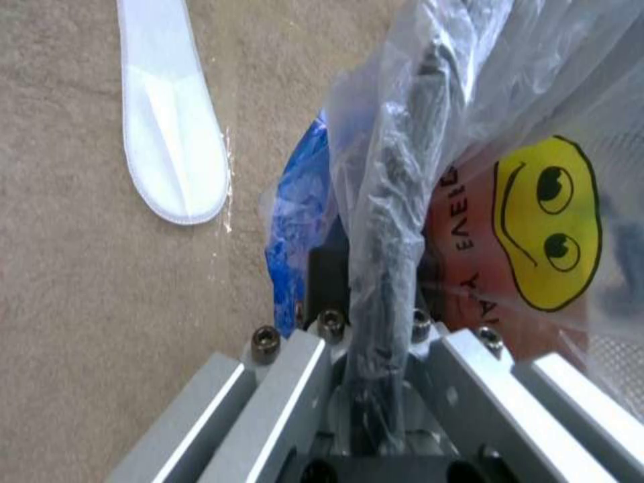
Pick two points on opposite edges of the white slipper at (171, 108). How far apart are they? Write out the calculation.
True size ≈ 10.3 cm
Endpoints: (122, 118), (211, 101)
Apparent size = √((211 − 122)² + (118 − 101)²) = 91 px
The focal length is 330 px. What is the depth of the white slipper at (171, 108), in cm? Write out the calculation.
Depth = focal length × true size ÷ apparent size = 330 × 10.3 ÷ 91 = 37.4 cm
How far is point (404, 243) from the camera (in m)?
0.09
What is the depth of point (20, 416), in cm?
24.9
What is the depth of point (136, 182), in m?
0.34
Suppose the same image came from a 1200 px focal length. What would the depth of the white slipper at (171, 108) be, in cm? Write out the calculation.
Depth = focal length × true size ÷ apparent size = 1200 × 10.3 ÷ 91 = 135.8 cm
